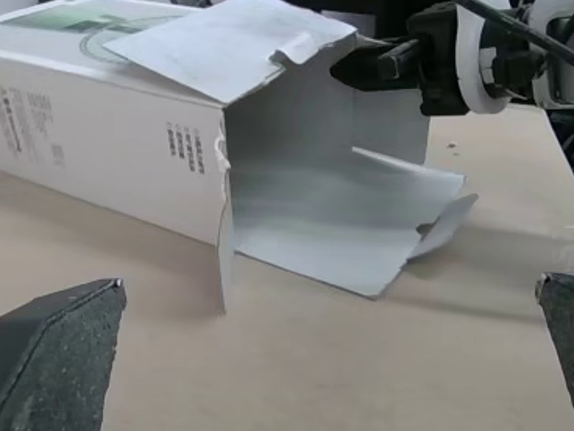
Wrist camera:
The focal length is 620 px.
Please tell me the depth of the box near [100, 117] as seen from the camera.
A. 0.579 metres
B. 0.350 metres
B
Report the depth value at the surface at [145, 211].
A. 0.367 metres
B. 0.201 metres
A
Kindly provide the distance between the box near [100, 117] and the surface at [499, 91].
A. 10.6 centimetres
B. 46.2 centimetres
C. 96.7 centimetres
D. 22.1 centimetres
D
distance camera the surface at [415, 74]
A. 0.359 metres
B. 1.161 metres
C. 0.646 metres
A
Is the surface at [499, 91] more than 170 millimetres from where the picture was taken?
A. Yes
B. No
A
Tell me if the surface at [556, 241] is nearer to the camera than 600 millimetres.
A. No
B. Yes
B
